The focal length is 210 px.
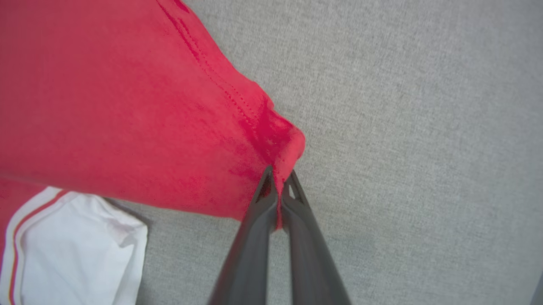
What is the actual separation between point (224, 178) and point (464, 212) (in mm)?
184

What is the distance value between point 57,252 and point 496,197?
0.33 m

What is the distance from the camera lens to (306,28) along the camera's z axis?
0.467 feet

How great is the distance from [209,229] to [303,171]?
7.7cm

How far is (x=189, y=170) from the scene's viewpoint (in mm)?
140

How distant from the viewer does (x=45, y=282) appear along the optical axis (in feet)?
0.45

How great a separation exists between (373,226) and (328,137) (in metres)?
0.07

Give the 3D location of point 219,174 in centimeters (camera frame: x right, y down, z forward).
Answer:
(-3.5, 1.5, 14.0)

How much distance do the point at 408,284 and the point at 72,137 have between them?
10.50 inches

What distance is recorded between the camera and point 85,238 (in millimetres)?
137

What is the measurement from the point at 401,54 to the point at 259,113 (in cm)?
11.2

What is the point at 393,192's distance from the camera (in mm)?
151

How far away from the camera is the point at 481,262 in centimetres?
16.0

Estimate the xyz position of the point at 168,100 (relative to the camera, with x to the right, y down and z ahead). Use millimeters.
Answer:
(-67, -34, 136)

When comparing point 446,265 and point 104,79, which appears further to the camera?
point 446,265

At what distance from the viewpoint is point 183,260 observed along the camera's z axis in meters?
0.15

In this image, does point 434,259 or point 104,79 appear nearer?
point 104,79

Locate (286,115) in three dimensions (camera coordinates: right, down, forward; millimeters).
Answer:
(11, -25, 143)

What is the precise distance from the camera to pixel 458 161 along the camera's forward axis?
153 millimetres

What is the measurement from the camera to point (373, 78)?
0.479ft
